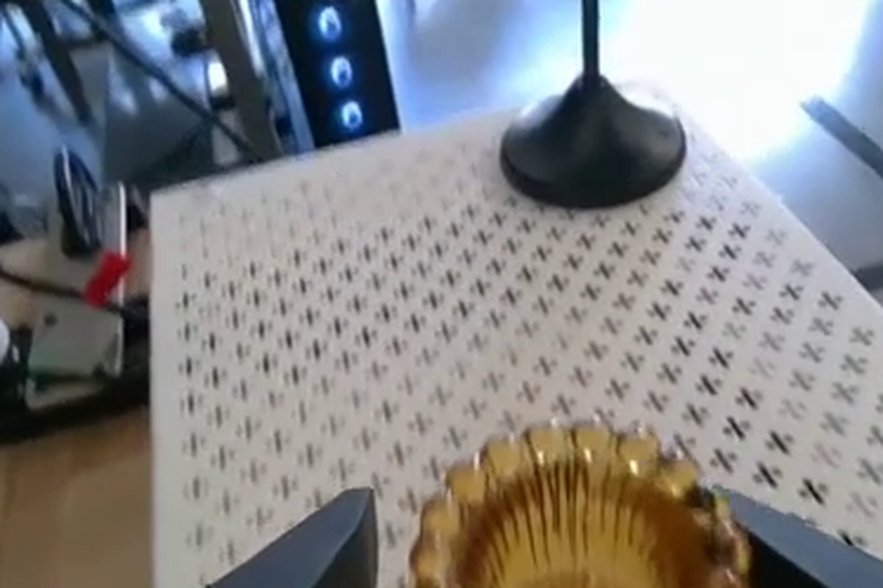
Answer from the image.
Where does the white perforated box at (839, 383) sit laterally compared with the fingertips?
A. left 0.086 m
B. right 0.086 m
B
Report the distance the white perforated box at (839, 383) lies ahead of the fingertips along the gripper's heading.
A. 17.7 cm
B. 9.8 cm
B
